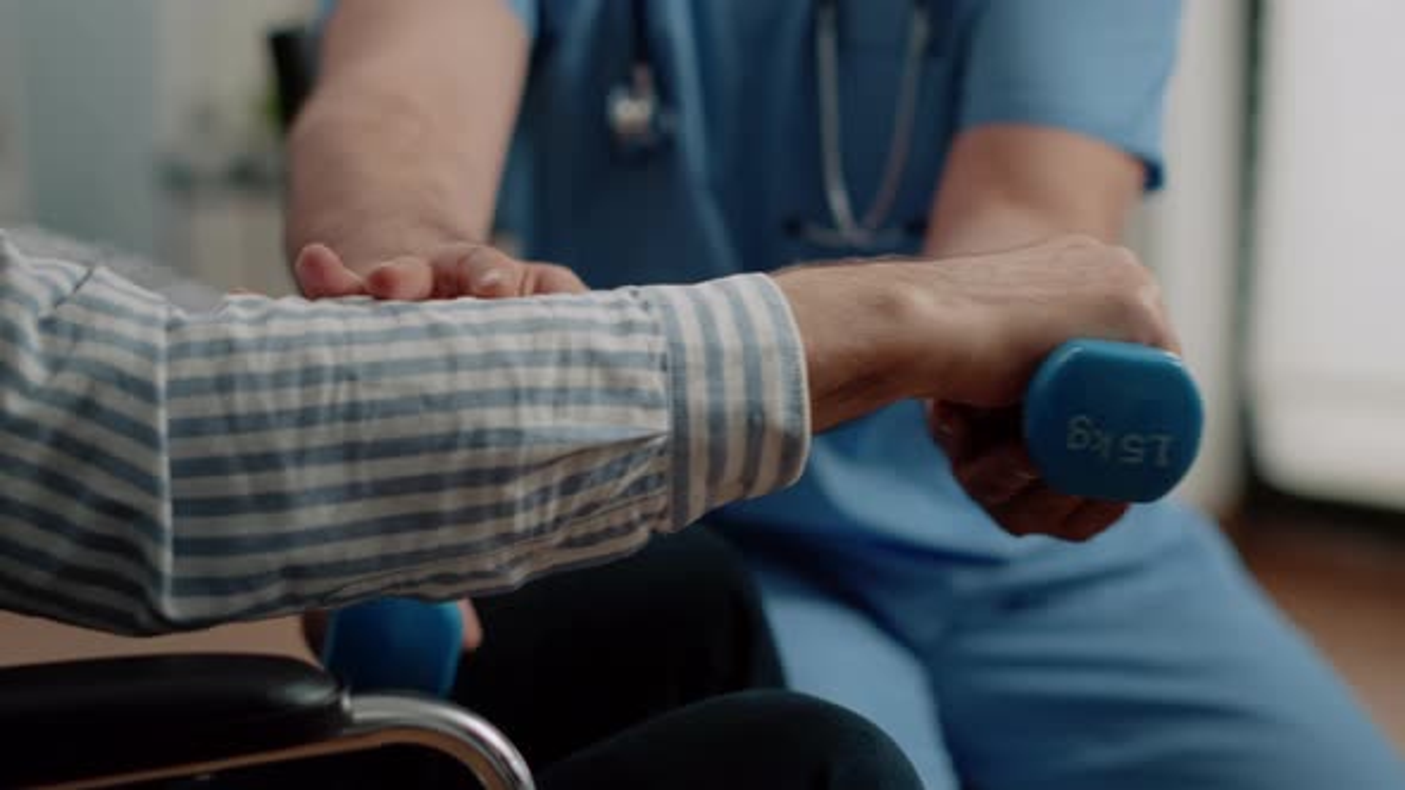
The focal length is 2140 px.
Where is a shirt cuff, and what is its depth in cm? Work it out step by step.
Position in the image: (732, 391)
Edges: (727, 279), (734, 500)
Apparent size = sqrt((734 - 727)**2 + (500 - 279)**2) = 221 px
Actual size ~ 10.5 cm
Distance = focal length * actual size / apparent size = 2140 * 10.5 / 221 = 101.7 cm
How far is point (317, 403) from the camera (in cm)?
97.5
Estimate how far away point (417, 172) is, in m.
1.46
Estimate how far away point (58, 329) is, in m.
0.97
